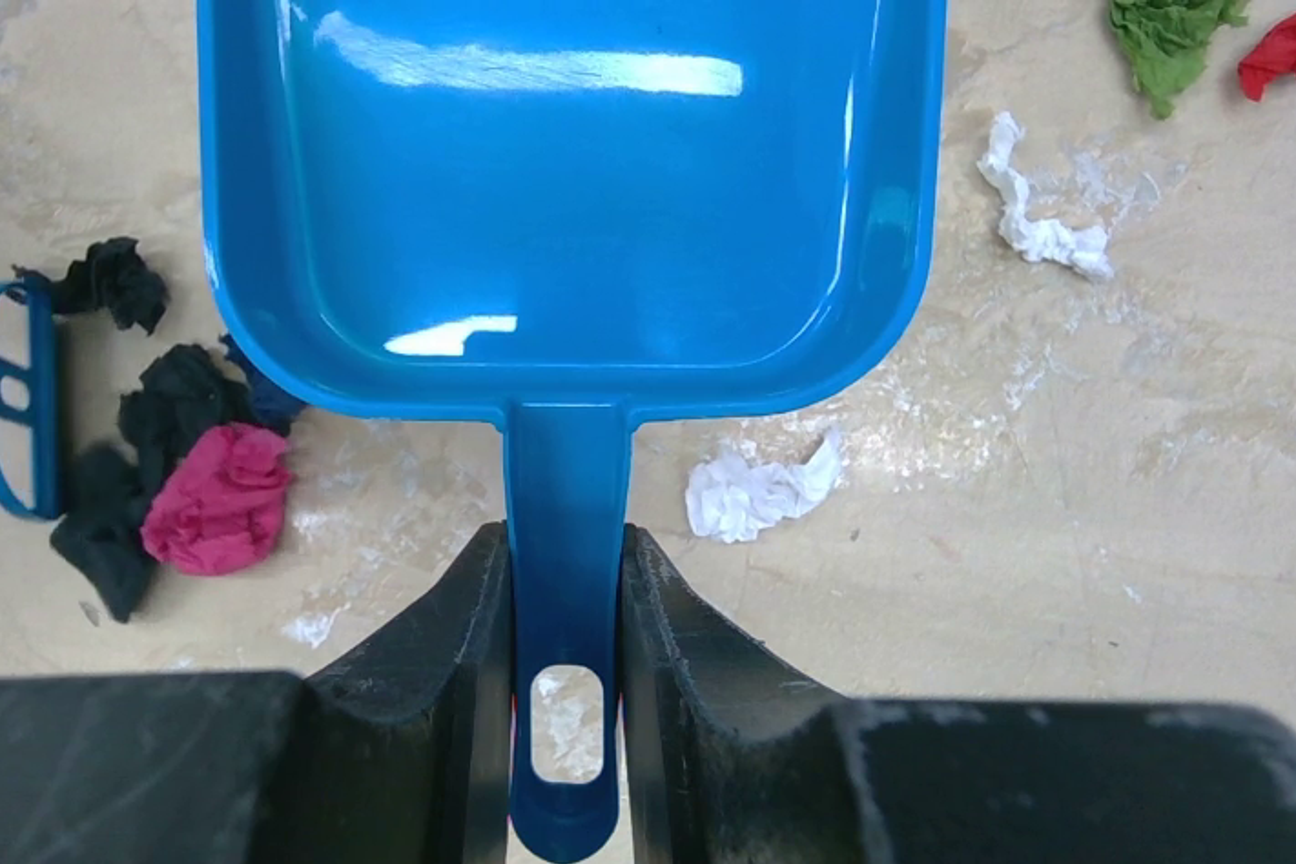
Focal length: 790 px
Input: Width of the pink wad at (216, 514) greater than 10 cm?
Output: no
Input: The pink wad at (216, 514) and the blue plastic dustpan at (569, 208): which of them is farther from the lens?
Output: pink wad
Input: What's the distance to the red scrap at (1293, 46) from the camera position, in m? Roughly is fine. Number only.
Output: 0.31
